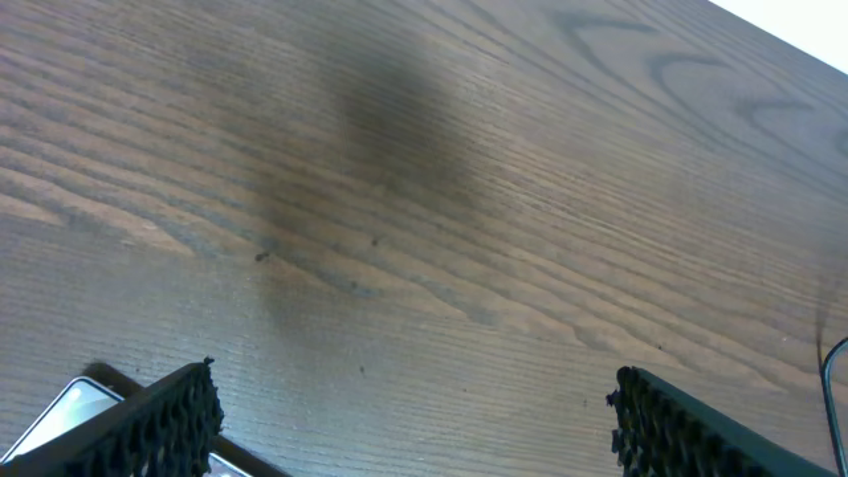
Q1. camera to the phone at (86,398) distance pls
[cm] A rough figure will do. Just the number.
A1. 19

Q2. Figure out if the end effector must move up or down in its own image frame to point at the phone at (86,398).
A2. down

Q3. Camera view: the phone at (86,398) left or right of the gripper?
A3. left

